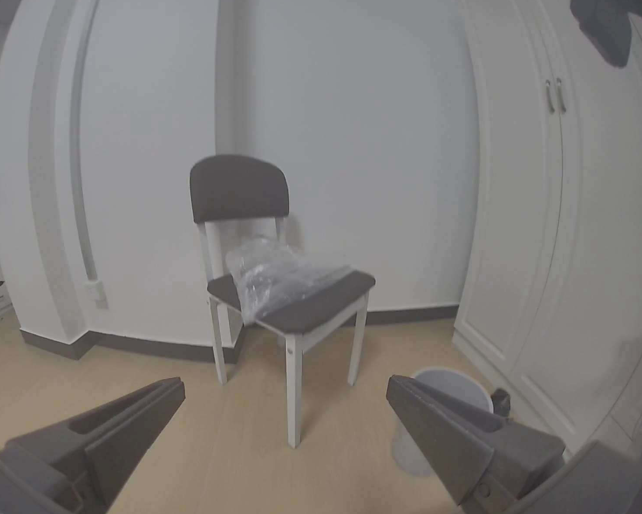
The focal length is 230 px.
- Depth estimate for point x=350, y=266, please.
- roughly 65.7 cm
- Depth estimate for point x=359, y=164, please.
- roughly 99.3 cm
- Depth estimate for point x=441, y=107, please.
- roughly 96.3 cm
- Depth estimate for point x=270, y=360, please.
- roughly 89.7 cm
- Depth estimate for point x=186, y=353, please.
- roughly 80.0 cm
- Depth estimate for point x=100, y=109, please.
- roughly 51.1 cm
